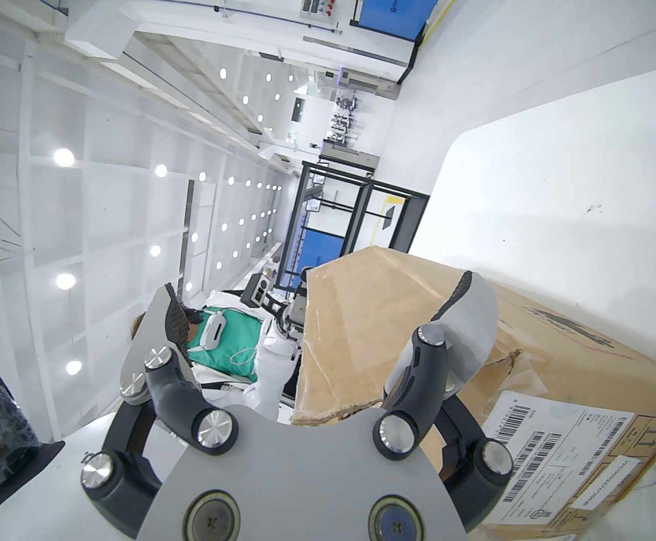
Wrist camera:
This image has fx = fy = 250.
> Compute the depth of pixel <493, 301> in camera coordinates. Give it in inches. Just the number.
3.4
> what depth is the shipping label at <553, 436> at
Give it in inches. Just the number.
4.7
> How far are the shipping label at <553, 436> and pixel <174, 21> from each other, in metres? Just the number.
4.702
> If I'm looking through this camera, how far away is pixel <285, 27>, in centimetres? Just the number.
313.0
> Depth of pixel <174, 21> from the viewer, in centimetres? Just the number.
294.1
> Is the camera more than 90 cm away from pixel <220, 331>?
Yes.
